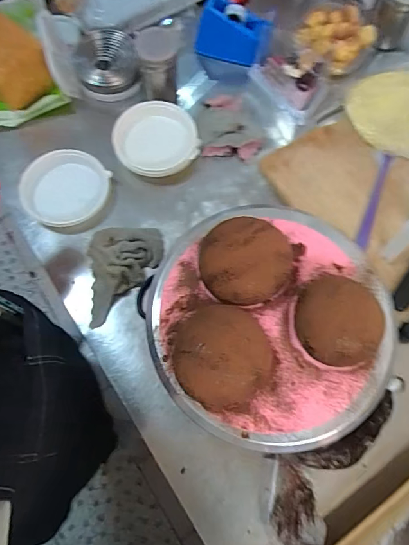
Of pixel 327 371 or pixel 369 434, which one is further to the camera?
pixel 369 434

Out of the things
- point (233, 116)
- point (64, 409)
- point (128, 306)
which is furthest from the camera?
point (64, 409)

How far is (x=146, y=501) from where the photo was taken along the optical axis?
1187mm

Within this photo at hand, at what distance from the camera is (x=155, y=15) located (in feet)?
2.424

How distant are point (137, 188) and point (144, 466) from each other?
91.1 cm

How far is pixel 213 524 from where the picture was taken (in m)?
0.513

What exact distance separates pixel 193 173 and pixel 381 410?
45.4 cm

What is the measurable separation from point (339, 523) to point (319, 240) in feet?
1.223

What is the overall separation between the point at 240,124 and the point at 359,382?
453 mm

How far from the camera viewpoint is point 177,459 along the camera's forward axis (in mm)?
538

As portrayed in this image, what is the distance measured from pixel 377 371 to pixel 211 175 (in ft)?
1.344

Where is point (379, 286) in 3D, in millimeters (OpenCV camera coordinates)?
(218, 17, 494)

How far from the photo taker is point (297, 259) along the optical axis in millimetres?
499

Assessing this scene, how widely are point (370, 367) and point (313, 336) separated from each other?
0.086 meters

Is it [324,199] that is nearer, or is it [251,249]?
[251,249]

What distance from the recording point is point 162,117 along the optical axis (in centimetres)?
68.6

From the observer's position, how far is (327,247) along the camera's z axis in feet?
1.661

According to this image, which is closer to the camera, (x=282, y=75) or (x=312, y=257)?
(x=312, y=257)

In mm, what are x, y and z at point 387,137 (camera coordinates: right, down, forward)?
(298, -221, 648)

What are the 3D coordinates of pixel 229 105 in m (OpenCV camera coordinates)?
(0.045, -0.294, 0.697)

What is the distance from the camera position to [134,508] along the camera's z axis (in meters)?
1.182

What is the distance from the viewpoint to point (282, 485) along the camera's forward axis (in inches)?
20.21

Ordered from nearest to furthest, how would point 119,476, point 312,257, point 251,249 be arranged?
1. point 251,249
2. point 312,257
3. point 119,476
